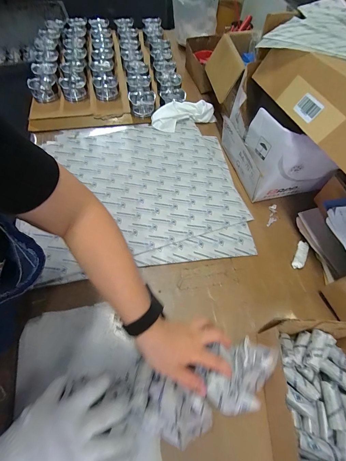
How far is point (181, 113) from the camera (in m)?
0.71
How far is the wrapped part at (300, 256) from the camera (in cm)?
52.1
